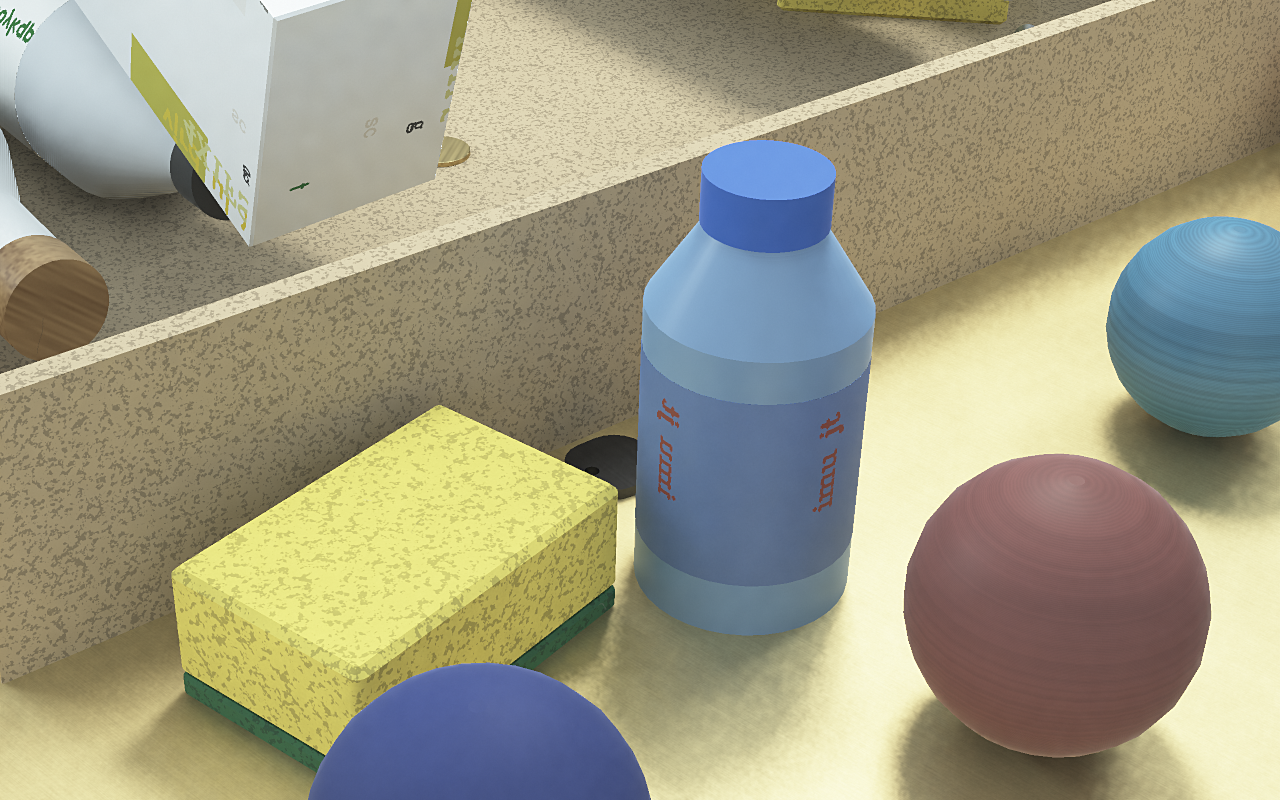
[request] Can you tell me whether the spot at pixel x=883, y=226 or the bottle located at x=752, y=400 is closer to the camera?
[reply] bottle located at x=752, y=400
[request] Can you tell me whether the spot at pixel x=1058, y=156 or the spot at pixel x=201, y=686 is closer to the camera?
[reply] spot at pixel x=201, y=686
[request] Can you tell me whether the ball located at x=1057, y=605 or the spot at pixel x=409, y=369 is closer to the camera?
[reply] ball located at x=1057, y=605
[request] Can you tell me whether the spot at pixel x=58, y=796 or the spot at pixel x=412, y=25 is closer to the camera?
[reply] spot at pixel x=58, y=796
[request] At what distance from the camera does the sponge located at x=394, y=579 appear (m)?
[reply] 0.449
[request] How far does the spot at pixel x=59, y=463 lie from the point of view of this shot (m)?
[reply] 0.453
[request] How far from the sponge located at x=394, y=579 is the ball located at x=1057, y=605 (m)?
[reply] 0.143
